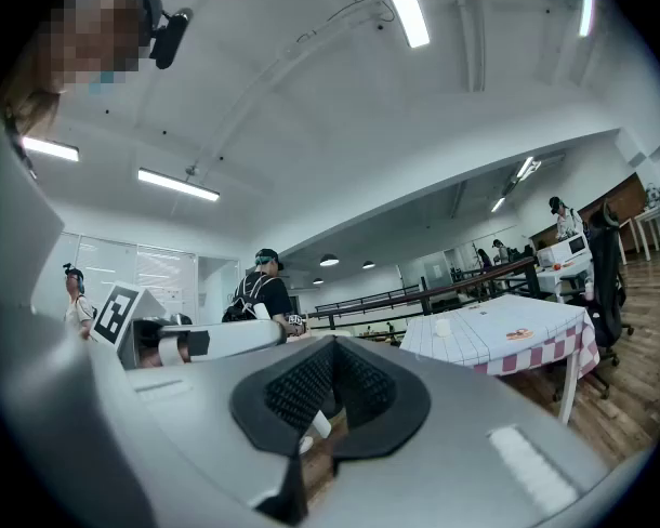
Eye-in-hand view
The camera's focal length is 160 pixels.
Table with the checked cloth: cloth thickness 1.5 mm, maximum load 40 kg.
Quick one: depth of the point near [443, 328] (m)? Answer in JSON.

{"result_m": 0.78}

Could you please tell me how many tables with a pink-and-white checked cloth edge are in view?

There is one such table.

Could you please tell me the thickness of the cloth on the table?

1.5 mm

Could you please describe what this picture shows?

A wide-angle view past a grey gripper with dark textured jaws shows a bright indoor workspace with several people, white ceiling lights, and a table covered with a checked cloth.

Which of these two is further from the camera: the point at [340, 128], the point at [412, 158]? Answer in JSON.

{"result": "point at [340, 128]"}

